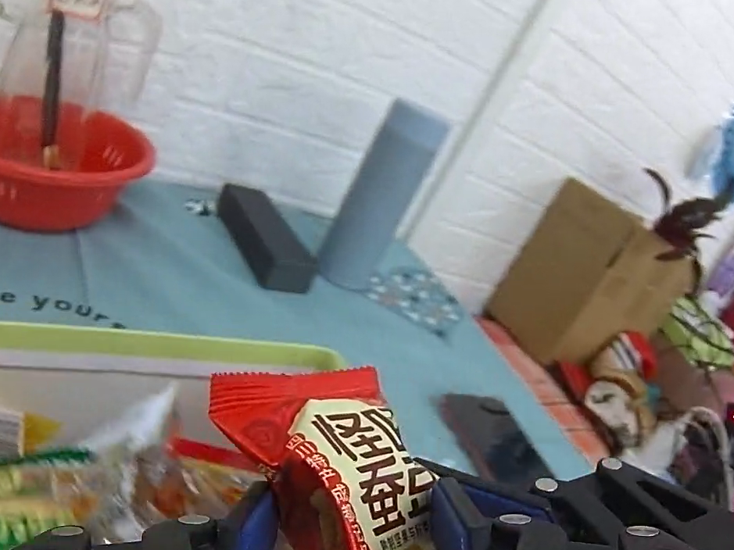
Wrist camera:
Input: The grey cylinder stays where it is. Does the red snack packet need to move up or down in the image to get there?
Output: up
Input: Does the grey cylinder have to move farther from or closer to the camera to get to the red snack packet?
Output: closer
Input: Is the grey cylinder slimmer than 3.8cm?
Output: No
